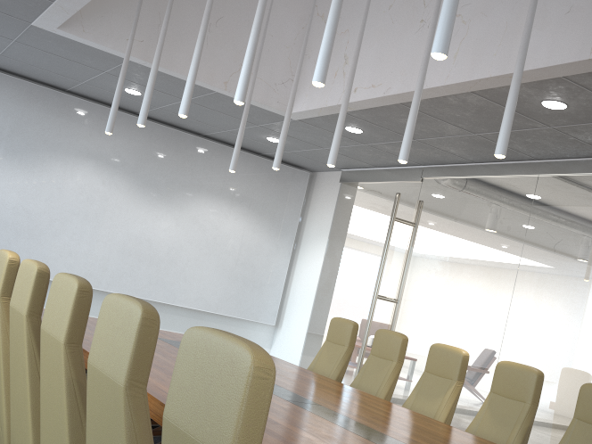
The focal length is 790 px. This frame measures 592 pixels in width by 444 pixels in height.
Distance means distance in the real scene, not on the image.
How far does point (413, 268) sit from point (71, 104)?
198 inches

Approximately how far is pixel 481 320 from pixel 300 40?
3.72 m

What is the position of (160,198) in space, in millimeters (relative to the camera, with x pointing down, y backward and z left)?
(-333, -11402, 1939)

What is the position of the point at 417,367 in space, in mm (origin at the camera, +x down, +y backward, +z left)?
(1738, -9315, -1452)

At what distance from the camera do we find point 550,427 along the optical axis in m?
7.42

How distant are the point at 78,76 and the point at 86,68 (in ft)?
2.00

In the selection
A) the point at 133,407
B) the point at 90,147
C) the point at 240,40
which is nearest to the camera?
the point at 133,407

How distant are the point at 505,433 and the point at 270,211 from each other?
7230 millimetres

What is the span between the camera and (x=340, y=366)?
749 centimetres

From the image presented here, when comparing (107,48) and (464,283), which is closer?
(107,48)

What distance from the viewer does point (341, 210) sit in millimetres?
11699

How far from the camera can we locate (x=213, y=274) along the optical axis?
11825 millimetres

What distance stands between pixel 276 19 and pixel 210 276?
14.3 feet

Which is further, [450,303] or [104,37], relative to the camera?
[450,303]

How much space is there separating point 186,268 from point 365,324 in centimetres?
287

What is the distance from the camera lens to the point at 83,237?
10.9 metres

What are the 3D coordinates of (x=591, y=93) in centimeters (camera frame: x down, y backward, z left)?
(-97, -594, -222)

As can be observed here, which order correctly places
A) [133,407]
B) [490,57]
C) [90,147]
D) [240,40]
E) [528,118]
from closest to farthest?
[133,407] → [490,57] → [528,118] → [240,40] → [90,147]

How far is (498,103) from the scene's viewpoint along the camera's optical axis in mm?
6760

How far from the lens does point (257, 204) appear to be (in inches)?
478

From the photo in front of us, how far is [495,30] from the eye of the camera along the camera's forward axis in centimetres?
618

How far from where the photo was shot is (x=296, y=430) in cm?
377

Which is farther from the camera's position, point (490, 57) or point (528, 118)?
point (528, 118)
